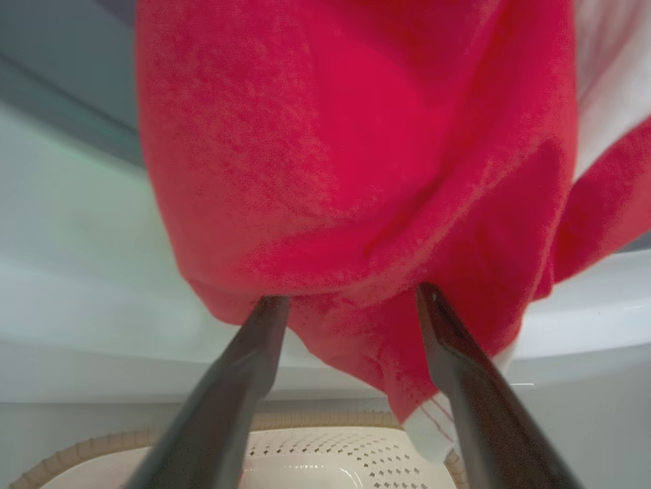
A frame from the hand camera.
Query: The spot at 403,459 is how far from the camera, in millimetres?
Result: Around 228 mm.
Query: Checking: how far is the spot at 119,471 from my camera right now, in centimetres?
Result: Around 18.0 cm.
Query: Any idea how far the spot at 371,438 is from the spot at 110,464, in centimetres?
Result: Around 15.3 cm.
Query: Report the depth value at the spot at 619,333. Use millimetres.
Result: Around 146 mm.
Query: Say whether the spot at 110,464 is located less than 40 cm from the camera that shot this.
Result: Yes.
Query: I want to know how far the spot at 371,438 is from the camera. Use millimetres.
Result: Around 229 mm.
